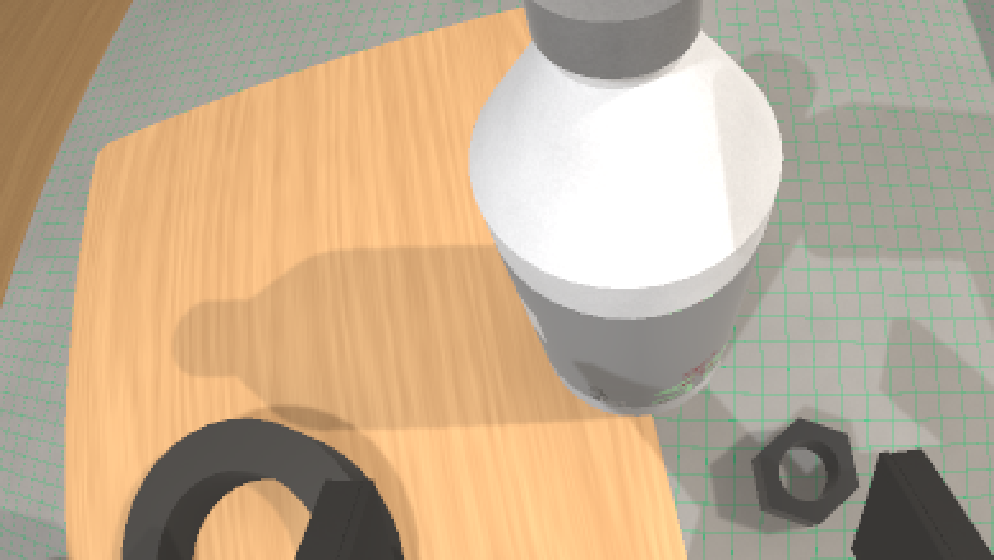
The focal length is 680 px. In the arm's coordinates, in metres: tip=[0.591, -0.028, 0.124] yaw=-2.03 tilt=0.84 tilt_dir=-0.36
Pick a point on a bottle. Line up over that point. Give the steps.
Bottle: pixel (624, 162)
Going straight down, the gripper lands at: (639, 544)
Gap right in the picture ~ 0.003 m
Gap up in the picture ~ 0.061 m
Picture right, in the arm's axes = (cos(yaw), sin(yaw)) = (cos(-2.03), sin(-2.03)) = (-0.443, -0.896)
Picture up, in the arm's axes = (-sin(yaw), cos(yaw)) = (0.896, -0.443)
Move = gap right * picture right + gap up * picture up = 0.003 * (-0.443, -0.896) + 0.061 * (0.896, -0.443) = (0.053, -0.030) m
Goal = tip + move = (0.591, -0.028) + (0.053, -0.030) = (0.644, -0.058) m
Distance to move = sqrt(0.053**2 + (-0.030)**2) = 0.061 m
Lined up before moving (within 0.02 m)? 0.061 >= 0.02, so no
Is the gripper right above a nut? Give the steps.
Nut: pixel (831, 458)
Going straight down, the gripper lands at: (639, 544)
Gap right in the picture ~ 0.068 m
Gap up in the picture ~ 0.023 m
Picture right, in the arm's axes = (cos(yaw), sin(yaw)) = (cos(-2.03), sin(-2.03)) = (-0.443, -0.896)
Picture up, in the arm's axes = (-sin(yaw), cos(yaw)) = (0.896, -0.443)
Move = gap right * picture right + gap up * picture up = 0.068 * (-0.443, -0.896) + 0.023 * (0.896, -0.443) = (-0.010, -0.071) m
Goal = tip + move = (0.591, -0.028) + (-0.010, -0.071) = (0.581, -0.099) m
Distance to move = sqrt((-0.010)**2 + (-0.071)**2) = 0.072 m
Lined up (within 0.02 m)? 0.072 >= 0.02, so no
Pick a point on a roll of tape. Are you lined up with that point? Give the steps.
Roll of tape: pixel (175, 538)
Going straight down, the gripper lands at: (639, 544)
Gap right in the picture ~ -0.177 m
Gap up in the picture ~ -0.003 m
Picture right, in the arm's axes = (cos(yaw), sin(yaw)) = (cos(-2.03), sin(-2.03)) = (-0.443, -0.896)
Picture up, in the arm's axes = (-sin(yaw), cos(yaw)) = (0.896, -0.443)
Move = gap right * picture right + gap up * picture up = -0.177 * (-0.443, -0.896) + (-0.003) * (0.896, -0.443) = (0.076, 0.160) m
Goal = tip + move = (0.591, -0.028) + (0.076, 0.160) = (0.667, 0.132) m
Distance to move = sqrt(0.076**2 + 0.160**2) = 0.177 m
Lined up (within 0.02 m)? 0.177 >= 0.02, so no
